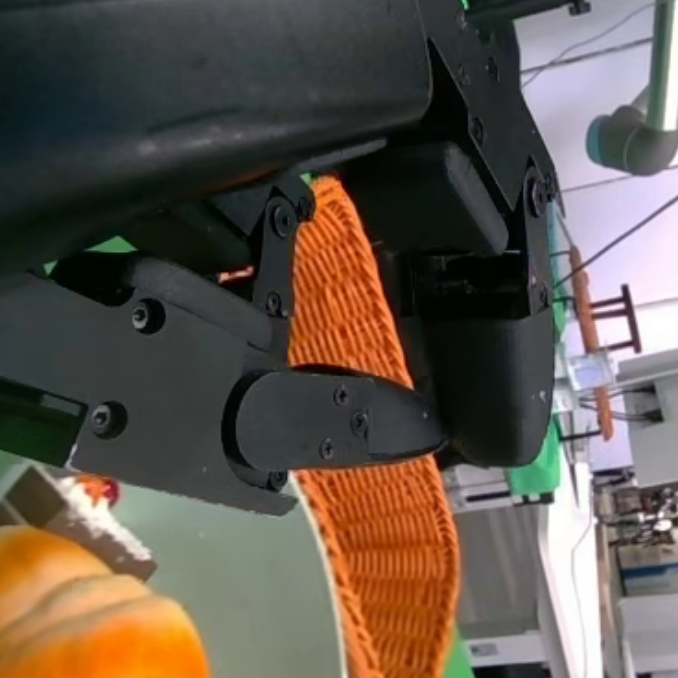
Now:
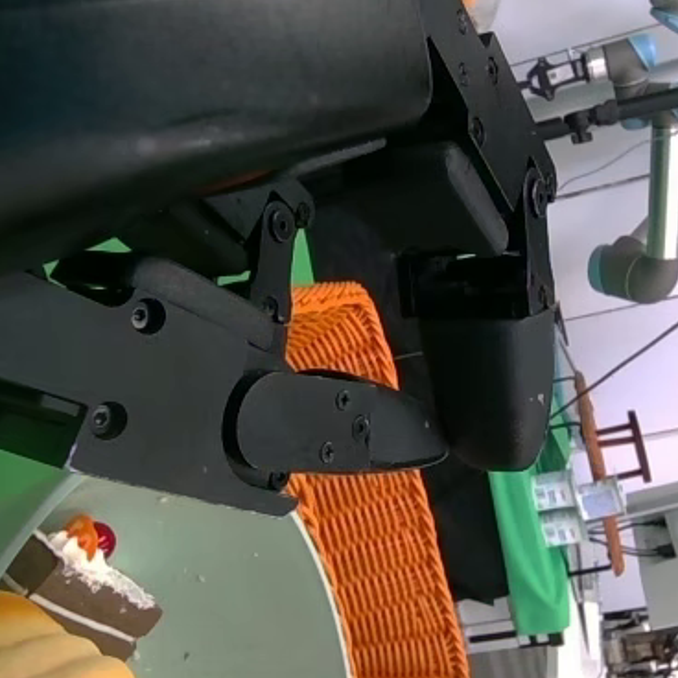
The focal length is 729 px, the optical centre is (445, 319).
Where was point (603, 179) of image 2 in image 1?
[604, 44]
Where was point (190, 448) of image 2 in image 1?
on the gripper
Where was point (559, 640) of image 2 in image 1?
[550, 498]
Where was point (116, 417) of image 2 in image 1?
on the gripper
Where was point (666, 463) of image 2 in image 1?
[656, 332]
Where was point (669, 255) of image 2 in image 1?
[669, 126]
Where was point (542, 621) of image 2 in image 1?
[535, 483]
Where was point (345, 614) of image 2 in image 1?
[349, 486]
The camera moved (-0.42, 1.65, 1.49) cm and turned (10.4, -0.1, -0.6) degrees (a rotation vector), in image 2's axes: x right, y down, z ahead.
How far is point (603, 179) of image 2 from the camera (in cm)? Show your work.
In image 1: (604, 44)
Lens distortion: small
Corrected for the turn = (604, 44) rotated by (-10.4, 0.1, 0.6) degrees = (600, 188)
Shift in y = 188 - 179 = 9 px, too small to triangulate
Depth ≈ 195.2 cm
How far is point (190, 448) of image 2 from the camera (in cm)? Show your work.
In image 1: it moves with the camera, so can't triangulate
Depth ≈ 9.5 cm
